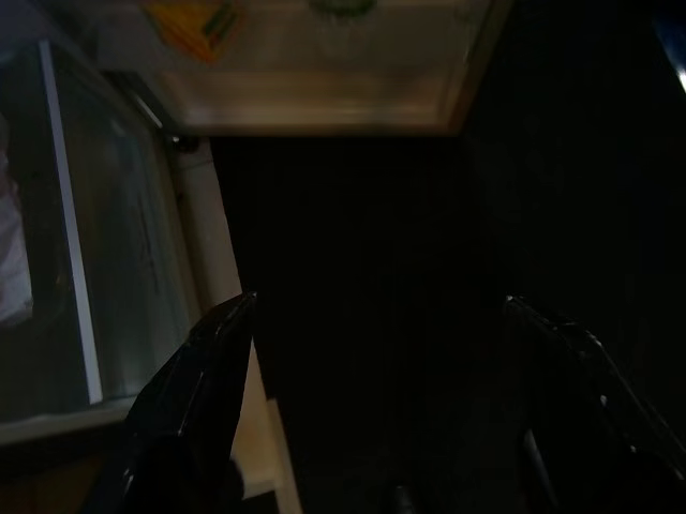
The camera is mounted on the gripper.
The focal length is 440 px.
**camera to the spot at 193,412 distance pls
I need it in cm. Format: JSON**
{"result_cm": 6.9}

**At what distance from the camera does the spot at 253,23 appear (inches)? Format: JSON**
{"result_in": 17.3}

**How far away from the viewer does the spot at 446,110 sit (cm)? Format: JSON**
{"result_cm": 63.4}

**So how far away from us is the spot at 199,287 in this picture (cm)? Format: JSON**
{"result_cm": 64.4}

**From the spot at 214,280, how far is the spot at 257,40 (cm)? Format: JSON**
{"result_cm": 34.6}

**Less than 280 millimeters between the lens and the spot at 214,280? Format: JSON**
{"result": false}

